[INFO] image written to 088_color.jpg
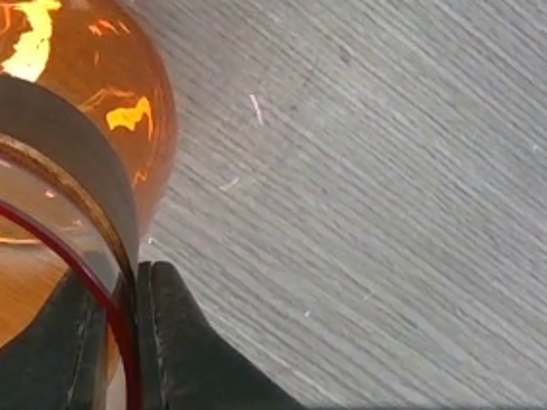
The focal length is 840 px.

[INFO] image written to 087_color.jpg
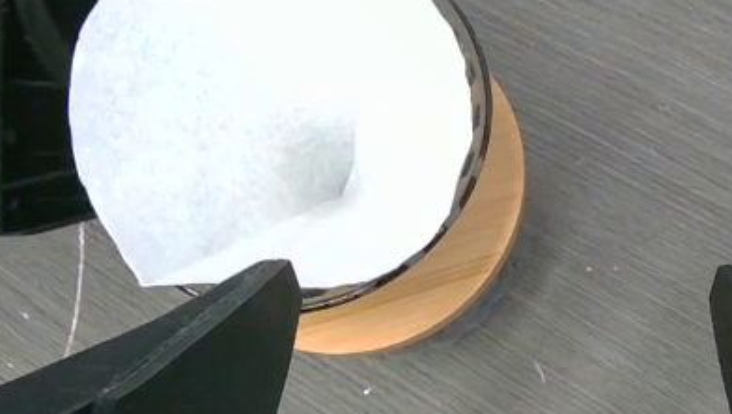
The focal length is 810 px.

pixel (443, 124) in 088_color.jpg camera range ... 25.3 centimeters.
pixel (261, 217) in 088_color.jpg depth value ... 25.6 centimeters.
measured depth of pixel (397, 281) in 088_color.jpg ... 27.2 centimeters.
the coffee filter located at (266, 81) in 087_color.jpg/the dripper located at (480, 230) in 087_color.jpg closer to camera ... The coffee filter.
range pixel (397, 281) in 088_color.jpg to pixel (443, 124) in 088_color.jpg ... 5.2 centimeters.
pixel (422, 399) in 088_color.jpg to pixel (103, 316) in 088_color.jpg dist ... 19.6 centimeters.
